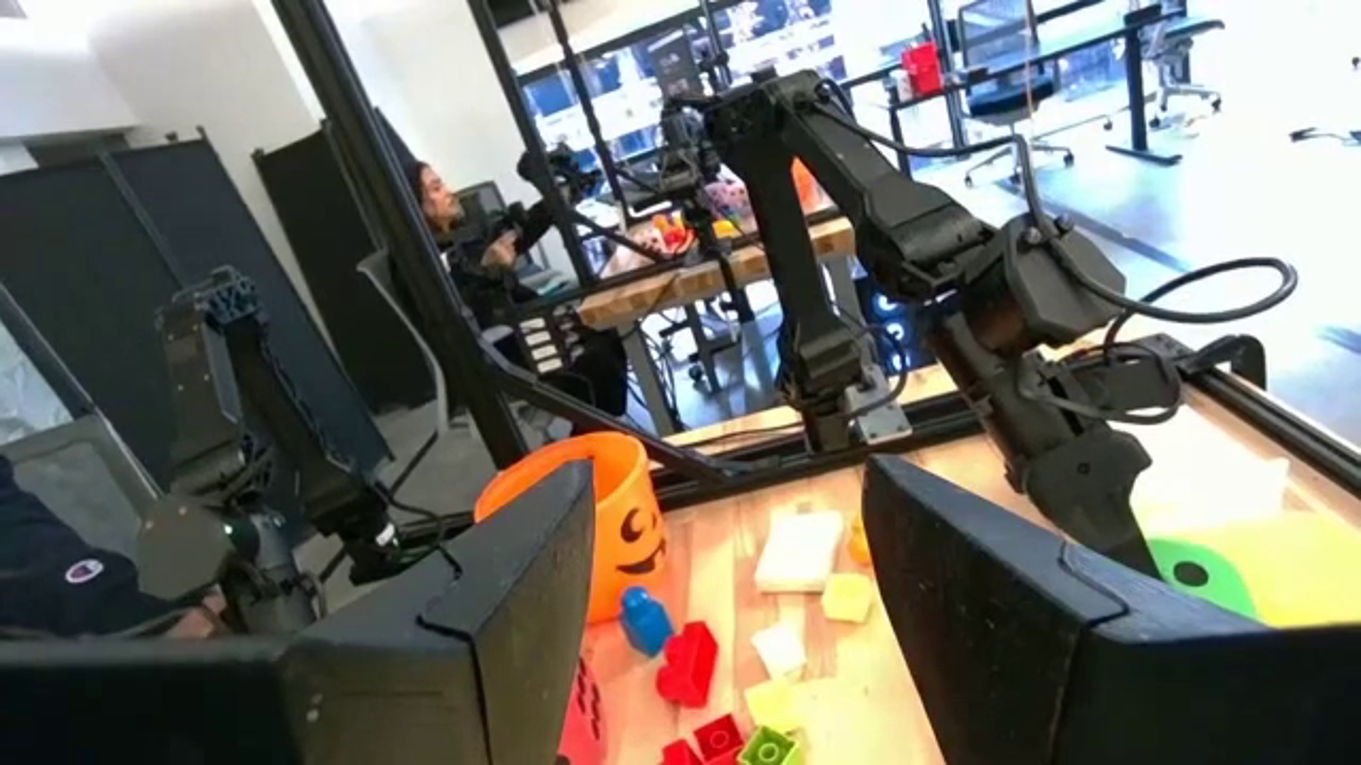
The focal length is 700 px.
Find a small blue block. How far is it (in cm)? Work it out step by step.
Position in the image: (645, 619)
Edge pixels: (627, 588), (659, 651)
Apparent size = sqrt((659 - 627)^2 + (651 - 588)^2) = 71 px
Actual size: about 6.1 cm
Depth = focal length * actual size / apparent size = 700 * 6.1 / 71 = 60.1 cm
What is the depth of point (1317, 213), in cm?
285.4
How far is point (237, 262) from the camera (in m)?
3.018
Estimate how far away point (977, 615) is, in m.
0.075
